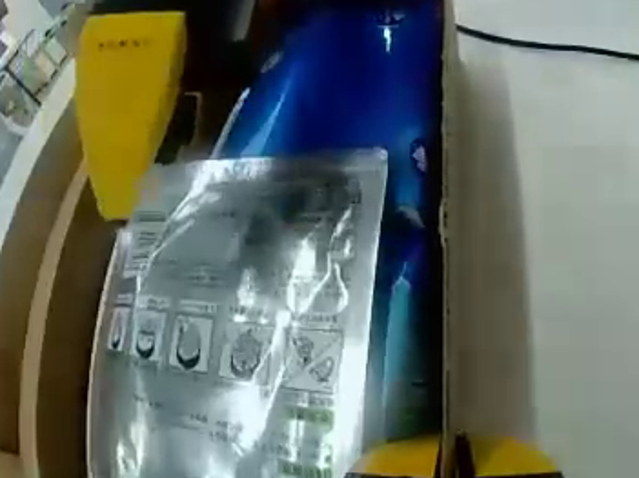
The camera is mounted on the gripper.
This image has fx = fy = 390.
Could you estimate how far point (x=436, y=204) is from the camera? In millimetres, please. ~117 mm
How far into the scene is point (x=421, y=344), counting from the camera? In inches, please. ~4.1 in
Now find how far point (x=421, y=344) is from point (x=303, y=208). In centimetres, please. ~5.4 cm
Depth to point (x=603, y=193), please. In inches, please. ~5.7 in
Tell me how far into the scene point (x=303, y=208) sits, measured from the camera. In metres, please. ~0.119 m
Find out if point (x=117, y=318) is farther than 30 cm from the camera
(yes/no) no
